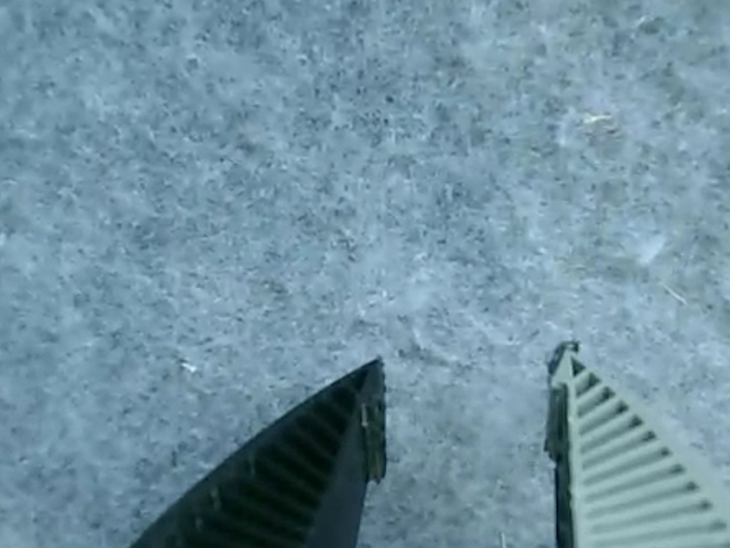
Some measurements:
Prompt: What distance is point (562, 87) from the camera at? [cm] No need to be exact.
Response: about 13 centimeters

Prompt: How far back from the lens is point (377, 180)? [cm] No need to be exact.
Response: about 14 centimeters

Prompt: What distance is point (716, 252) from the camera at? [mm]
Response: about 132 millimeters

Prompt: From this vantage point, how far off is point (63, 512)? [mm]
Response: about 161 millimeters

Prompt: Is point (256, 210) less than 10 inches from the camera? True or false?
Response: true

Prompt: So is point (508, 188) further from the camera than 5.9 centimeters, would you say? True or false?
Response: true

